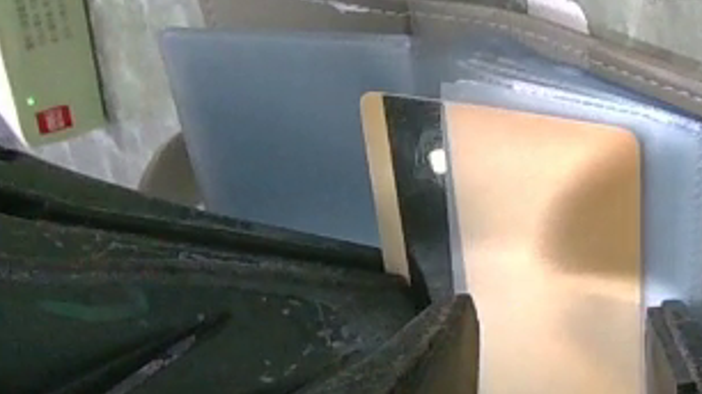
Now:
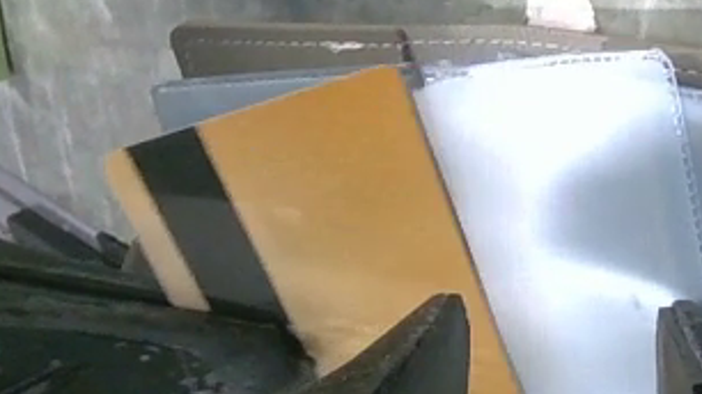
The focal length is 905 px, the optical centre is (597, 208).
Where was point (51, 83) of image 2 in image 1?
[139, 129]
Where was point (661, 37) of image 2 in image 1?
[647, 43]
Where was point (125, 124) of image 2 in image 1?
hidden
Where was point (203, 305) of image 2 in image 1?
moved
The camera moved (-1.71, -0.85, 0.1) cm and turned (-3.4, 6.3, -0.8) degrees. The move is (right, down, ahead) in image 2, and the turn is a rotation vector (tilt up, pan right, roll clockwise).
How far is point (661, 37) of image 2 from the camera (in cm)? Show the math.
Same point in image 1: (647, 43)
Lens distortion: small
Without the rotation = (647, 43) rotated by (3.4, -6.3, 0.8) degrees = (550, -13)
Parallax in x = 550 - 661 = -111 px
Pixels from centre = 550 - 597 = -47 px
Depth = (focal length · move right - pixels from centre · move ahead) / parallax = (905 · (-1.71) - (-47) · 0.1) / (-111) = (-1547.55 - (-4.7)) / (-111) = -1542.85 / (-111) = 13.9 cm
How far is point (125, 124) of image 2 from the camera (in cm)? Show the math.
Same point in image 1: hidden, so can't triangulate
Estimated depth ≈ 30.0 cm
